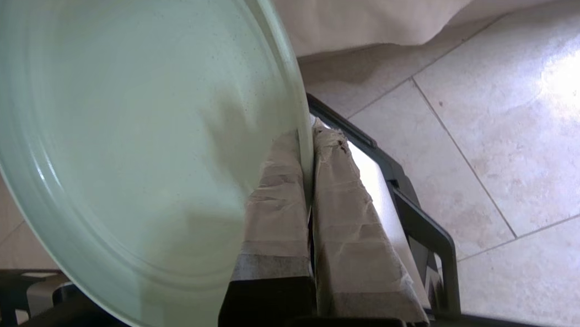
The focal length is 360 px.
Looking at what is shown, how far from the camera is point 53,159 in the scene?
7.51 inches

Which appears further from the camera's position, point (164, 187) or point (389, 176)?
point (389, 176)

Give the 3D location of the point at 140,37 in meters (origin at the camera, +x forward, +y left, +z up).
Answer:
(0.162, 0.070, 0.059)

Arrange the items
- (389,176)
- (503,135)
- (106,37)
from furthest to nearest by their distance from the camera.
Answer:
(503,135)
(389,176)
(106,37)

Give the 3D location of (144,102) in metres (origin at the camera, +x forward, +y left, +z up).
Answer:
(0.179, 0.075, 0.031)

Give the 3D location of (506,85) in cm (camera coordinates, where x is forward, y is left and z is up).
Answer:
(59.8, -36.2, 13.0)

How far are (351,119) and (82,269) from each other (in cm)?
60.1

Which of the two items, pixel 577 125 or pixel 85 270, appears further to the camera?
pixel 577 125

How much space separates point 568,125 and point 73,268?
689 millimetres

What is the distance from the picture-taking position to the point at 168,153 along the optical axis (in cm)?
18.7

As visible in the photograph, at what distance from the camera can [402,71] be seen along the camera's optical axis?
666 millimetres

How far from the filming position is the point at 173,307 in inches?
7.18

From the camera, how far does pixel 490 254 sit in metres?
0.661

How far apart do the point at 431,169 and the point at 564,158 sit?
7.95 inches

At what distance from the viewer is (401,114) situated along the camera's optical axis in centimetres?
68.0

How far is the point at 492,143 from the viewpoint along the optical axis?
625 mm

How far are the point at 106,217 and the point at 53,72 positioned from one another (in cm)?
8.2

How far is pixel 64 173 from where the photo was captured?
193mm

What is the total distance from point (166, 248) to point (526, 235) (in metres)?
0.654

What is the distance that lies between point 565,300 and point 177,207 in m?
0.716

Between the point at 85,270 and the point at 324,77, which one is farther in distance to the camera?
the point at 324,77

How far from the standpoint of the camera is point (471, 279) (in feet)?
2.234

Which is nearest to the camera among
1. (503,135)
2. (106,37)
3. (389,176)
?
(106,37)
